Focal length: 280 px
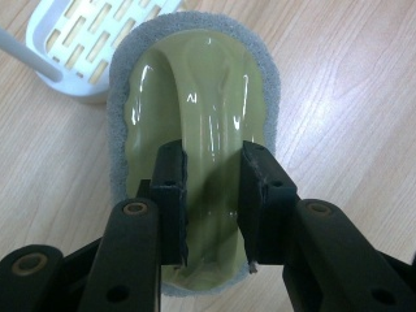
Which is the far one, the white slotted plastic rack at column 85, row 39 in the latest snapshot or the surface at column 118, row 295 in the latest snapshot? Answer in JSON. {"answer": "white slotted plastic rack at column 85, row 39 in the latest snapshot"}
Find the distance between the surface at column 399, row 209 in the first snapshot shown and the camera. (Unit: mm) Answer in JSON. {"answer_mm": 210}
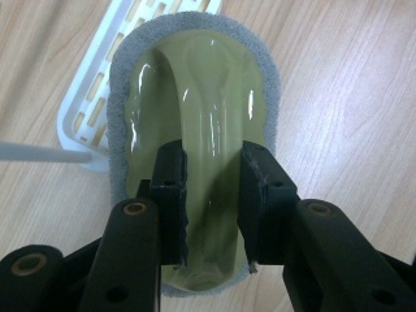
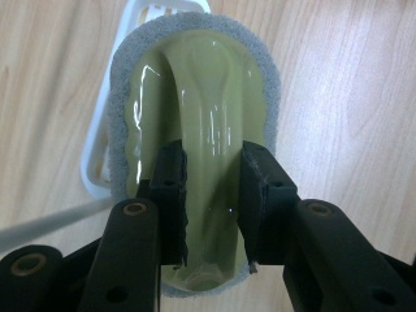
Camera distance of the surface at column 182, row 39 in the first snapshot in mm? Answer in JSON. {"answer_mm": 100}
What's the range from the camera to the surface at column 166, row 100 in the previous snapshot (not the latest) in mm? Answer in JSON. {"answer_mm": 106}
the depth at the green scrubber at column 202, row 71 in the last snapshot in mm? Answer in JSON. {"answer_mm": 98}
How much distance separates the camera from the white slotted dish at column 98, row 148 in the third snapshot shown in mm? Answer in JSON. {"answer_mm": 210}
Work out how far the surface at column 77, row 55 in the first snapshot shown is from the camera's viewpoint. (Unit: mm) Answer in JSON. {"answer_mm": 174}
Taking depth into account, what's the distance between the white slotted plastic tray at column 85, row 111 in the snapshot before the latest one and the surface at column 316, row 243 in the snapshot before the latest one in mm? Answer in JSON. {"answer_mm": 182}
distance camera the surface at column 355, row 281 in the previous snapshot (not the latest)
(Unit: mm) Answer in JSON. {"answer_mm": 53}
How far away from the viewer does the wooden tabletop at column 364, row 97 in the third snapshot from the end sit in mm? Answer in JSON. {"answer_mm": 205}
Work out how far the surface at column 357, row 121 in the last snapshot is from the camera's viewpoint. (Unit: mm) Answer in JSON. {"answer_mm": 221}
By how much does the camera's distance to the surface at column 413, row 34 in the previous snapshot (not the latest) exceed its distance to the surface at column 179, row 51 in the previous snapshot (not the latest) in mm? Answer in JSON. {"answer_mm": 115}
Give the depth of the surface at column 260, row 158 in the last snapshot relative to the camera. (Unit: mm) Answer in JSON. {"answer_mm": 93}
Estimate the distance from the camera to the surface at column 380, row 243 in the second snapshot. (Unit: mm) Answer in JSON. {"answer_mm": 210}
